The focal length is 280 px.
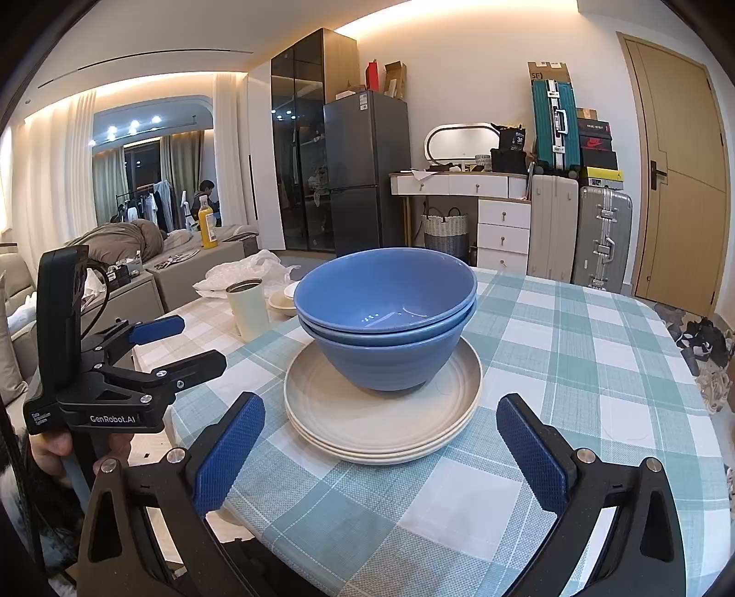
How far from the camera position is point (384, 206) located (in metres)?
2.258

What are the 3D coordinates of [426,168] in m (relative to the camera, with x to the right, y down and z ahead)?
(0.420, -1.384, 2.338)

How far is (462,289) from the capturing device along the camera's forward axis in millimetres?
283

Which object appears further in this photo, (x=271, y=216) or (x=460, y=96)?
(x=271, y=216)

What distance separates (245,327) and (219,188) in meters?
3.573

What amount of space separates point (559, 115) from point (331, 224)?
7.532 ft

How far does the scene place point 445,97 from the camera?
6.312 feet

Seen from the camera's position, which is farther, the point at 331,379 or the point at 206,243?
the point at 206,243

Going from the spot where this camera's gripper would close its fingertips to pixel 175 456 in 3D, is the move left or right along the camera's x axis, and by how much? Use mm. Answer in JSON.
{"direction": "left", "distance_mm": 61}

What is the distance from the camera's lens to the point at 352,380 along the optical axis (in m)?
0.273

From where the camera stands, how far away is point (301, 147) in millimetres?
2593

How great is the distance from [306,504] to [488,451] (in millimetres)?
172

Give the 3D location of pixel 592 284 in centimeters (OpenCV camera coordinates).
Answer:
(140.1, -21.4, 146.6)

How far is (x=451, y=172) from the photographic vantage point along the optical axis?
1.809 m

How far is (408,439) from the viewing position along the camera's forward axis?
9.58 inches

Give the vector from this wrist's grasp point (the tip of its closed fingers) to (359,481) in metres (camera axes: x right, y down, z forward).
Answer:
(-0.020, 0.108, 0.087)

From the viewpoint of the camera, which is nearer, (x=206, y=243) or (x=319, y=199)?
(x=206, y=243)

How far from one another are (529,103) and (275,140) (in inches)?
112.17

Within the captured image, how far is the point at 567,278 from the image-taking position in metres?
1.585

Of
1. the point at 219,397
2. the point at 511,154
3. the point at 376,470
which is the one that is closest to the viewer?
the point at 376,470

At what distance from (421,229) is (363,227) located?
512 millimetres

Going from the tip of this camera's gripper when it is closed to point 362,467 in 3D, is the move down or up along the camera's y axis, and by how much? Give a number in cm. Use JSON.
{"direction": "down", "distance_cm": 10.1}

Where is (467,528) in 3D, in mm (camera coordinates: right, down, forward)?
(67, 164, 164)

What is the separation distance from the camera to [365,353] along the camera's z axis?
21.8cm

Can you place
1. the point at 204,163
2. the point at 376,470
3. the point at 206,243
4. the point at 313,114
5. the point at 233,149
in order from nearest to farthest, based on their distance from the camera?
1. the point at 376,470
2. the point at 206,243
3. the point at 313,114
4. the point at 233,149
5. the point at 204,163

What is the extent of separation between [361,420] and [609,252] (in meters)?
1.882

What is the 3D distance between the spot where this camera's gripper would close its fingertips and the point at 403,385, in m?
0.137
